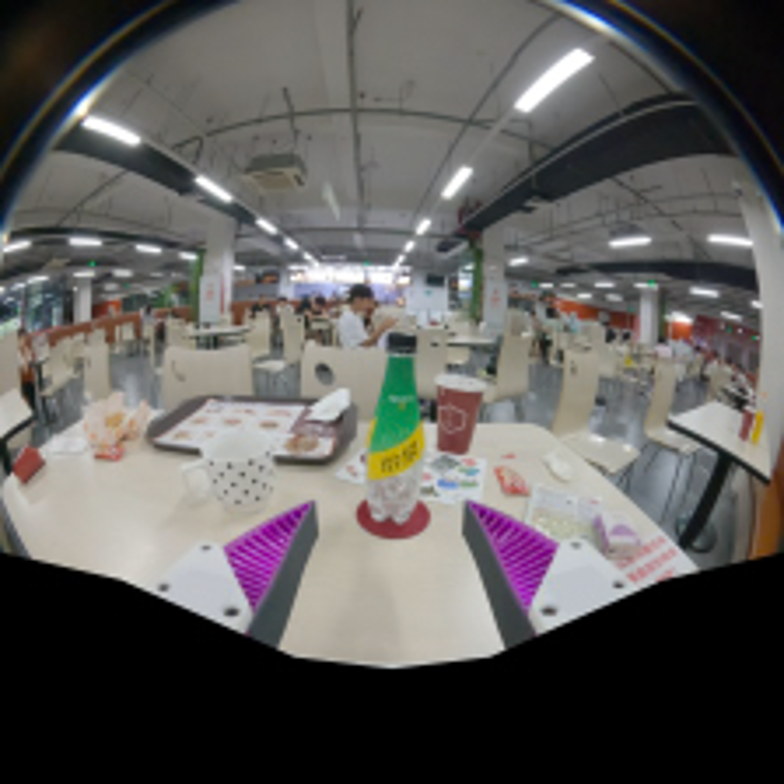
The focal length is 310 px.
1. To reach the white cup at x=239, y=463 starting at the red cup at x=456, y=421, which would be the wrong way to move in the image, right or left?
Right
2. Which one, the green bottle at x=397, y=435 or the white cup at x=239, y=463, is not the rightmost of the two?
The white cup
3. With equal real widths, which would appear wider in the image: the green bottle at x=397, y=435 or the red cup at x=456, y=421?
The green bottle
